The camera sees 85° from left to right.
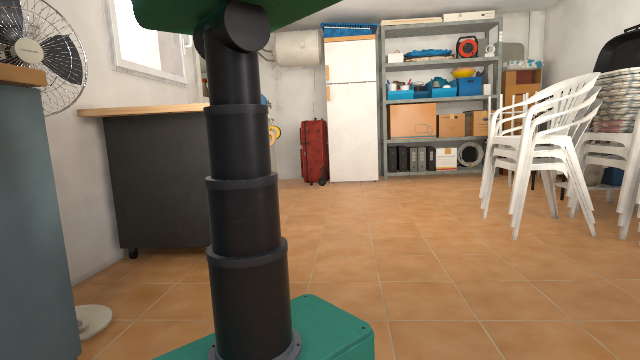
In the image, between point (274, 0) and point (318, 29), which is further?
point (318, 29)

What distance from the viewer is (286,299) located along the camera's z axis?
2.311 feet

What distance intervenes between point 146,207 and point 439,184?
3.104 m

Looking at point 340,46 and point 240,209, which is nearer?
point 240,209

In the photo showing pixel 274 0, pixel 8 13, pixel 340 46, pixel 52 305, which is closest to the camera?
pixel 274 0

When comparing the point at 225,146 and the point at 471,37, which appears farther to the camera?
the point at 471,37

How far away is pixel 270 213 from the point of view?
0.665 meters

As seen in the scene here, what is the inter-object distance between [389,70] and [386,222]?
2.671 metres

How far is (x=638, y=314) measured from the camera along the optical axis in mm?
1224

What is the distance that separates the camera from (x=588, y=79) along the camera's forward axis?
2064 millimetres

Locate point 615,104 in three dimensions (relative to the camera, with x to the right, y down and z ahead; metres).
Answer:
(1.697, -0.434, 2.002)

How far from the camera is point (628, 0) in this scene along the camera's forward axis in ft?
10.146

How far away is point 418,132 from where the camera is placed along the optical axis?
433.0cm

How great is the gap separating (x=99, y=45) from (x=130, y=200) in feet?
2.857

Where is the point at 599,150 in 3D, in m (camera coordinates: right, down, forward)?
(1.728, -0.182, 2.154)

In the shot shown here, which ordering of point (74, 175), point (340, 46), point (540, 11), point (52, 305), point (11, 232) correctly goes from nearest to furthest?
point (11, 232) < point (52, 305) < point (74, 175) < point (340, 46) < point (540, 11)

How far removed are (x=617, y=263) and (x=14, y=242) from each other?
2.298 metres

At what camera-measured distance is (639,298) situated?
132.9cm

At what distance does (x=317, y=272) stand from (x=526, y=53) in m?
4.396

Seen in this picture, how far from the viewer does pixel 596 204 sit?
275.7cm

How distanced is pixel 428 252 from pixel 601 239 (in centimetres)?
100.9

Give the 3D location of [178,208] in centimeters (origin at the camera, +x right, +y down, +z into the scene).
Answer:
(-77.9, 15.7, 191.8)

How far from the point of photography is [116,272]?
6.016ft
